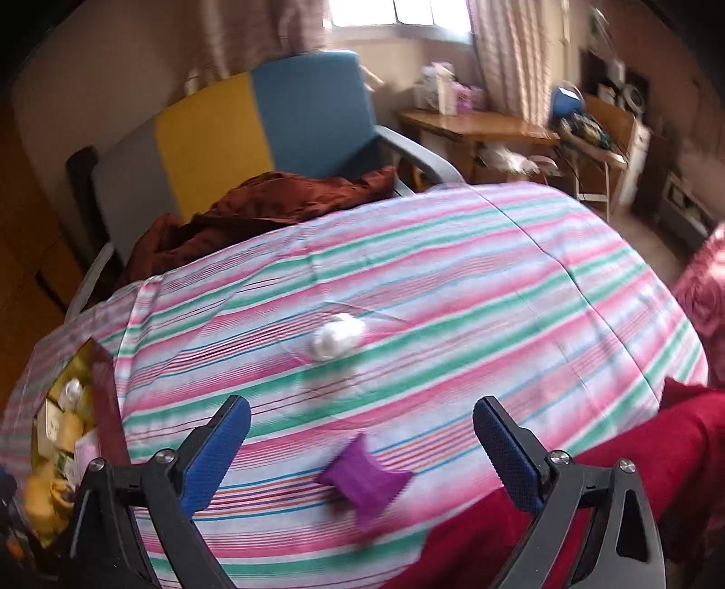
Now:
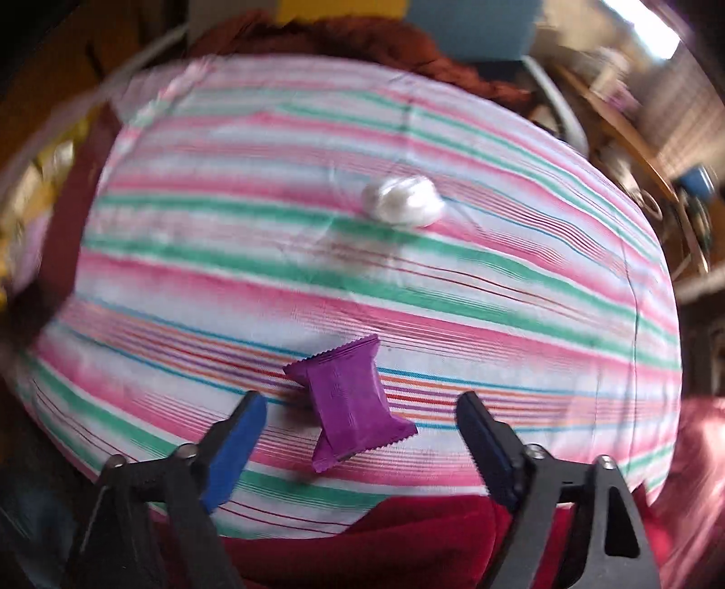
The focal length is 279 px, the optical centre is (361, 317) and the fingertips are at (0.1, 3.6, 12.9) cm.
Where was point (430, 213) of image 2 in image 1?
[356, 335]
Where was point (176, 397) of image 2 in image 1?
[253, 531]
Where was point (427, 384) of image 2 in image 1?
[414, 443]
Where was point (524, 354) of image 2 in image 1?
[477, 382]
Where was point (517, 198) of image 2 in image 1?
[417, 273]
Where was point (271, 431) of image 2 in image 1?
[326, 523]
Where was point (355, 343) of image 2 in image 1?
[350, 444]
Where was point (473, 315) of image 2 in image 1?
[424, 380]
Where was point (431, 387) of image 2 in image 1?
[419, 443]
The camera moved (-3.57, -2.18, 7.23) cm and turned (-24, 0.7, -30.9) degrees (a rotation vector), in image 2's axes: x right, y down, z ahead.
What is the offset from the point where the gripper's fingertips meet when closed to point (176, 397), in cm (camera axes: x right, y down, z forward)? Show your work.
Match in image 1: (253, 531)
Lens distortion: too large to triangulate
Depth by eye: about 14.4 cm
Right of the camera: about -11.8 cm
Down from the camera: about 5.1 cm
Offset = (right, down, depth) - fingertips = (-11.8, 5.1, 14.4) - (0.1, 3.6, 12.9) = (-11.9, 1.5, 1.5) cm
Would the fingertips close on that exact spot? no
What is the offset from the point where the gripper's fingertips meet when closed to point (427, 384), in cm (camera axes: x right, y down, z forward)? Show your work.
Match in image 1: (414, 443)
Lens distortion: too large to triangulate
Depth by eye: about 16.9 cm
Right of the camera: about 4.1 cm
Down from the camera: about 4.3 cm
Offset = (right, down, depth) - fingertips = (4.1, 4.3, 16.9) - (0.1, 3.6, 12.9) = (4.0, 0.7, 4.0) cm
Would the fingertips close on that exact spot? no
